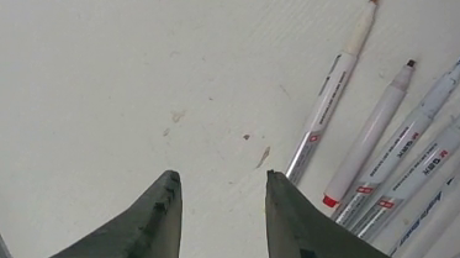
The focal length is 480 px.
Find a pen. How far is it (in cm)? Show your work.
Pixel: (390, 101)
Opposite edges: (327, 205), (413, 61)
Size in pixels = √((413 − 327)² + (205 − 61)²) = 168 px
True size ≈ 8.7 cm
Distance = focal length × true size ÷ size in pixels = 480 × 8.7 ÷ 168 = 24.9 cm
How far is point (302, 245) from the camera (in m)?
0.09
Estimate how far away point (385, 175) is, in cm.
24.3
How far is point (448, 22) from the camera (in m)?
0.24
